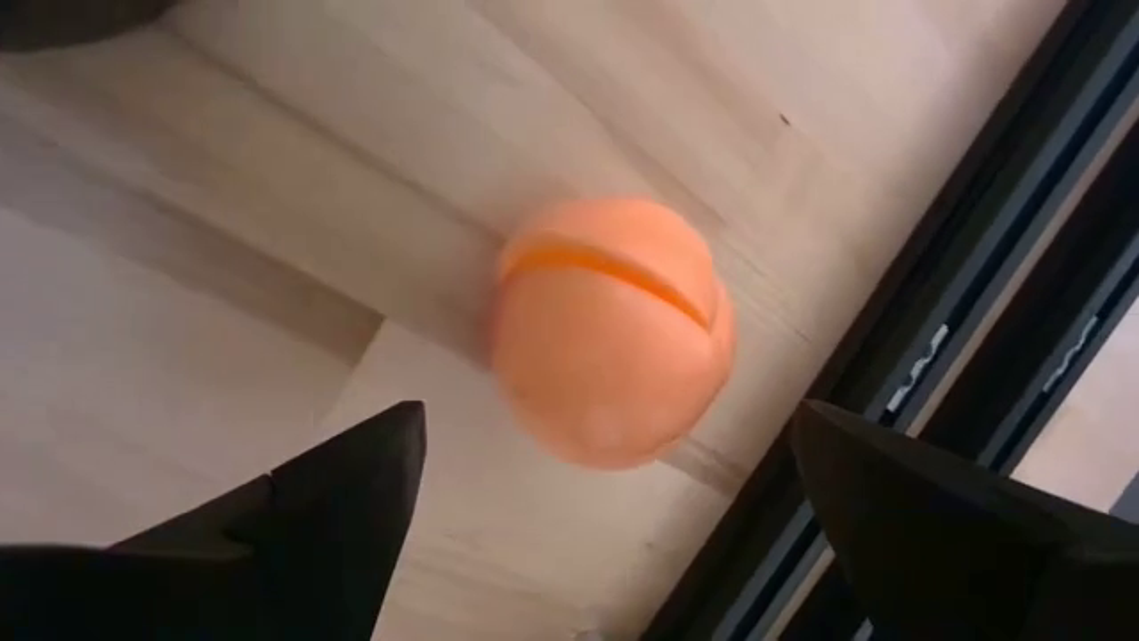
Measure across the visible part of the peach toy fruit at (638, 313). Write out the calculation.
Physical size ≈ 4.4 cm
Opposite edges: (504, 385), (715, 273)
Size in the image = √((715 - 504)² + (385 - 273)²) = 239 px
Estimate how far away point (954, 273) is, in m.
0.153
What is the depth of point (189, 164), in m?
0.105
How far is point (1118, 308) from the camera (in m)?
0.175
